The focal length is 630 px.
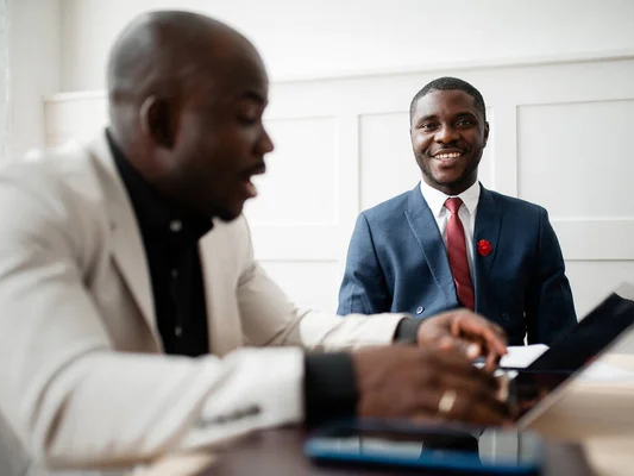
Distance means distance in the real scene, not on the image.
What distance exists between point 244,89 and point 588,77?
223 centimetres

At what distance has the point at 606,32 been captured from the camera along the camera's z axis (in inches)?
105

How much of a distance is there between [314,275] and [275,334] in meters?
1.84

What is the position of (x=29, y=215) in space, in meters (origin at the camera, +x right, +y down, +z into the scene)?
(-0.31, -0.02, 0.69)

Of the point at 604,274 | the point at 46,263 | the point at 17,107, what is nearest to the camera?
the point at 46,263

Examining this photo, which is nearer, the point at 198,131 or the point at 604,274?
the point at 198,131

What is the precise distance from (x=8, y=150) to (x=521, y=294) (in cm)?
252

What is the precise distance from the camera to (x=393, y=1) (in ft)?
9.52

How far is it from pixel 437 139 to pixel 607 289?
4.17 feet

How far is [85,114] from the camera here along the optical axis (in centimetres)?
322

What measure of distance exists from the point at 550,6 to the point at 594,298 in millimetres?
1268

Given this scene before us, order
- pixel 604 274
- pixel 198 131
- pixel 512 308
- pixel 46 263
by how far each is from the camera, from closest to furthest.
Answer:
pixel 46 263
pixel 198 131
pixel 512 308
pixel 604 274

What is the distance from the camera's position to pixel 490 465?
1.51 ft

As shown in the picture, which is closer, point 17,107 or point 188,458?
point 188,458

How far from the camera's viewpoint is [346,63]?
2.96 metres

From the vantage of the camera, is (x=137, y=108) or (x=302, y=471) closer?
(x=302, y=471)

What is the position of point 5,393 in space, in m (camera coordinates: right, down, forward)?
(-0.30, 0.15, 0.61)

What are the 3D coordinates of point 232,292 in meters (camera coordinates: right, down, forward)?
(-0.14, 0.09, 1.02)

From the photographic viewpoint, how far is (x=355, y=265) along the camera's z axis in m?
1.80

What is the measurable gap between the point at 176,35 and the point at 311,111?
2155 millimetres

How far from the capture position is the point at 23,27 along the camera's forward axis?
3096mm

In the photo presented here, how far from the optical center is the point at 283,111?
294 cm

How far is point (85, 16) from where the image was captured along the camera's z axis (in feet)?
10.9
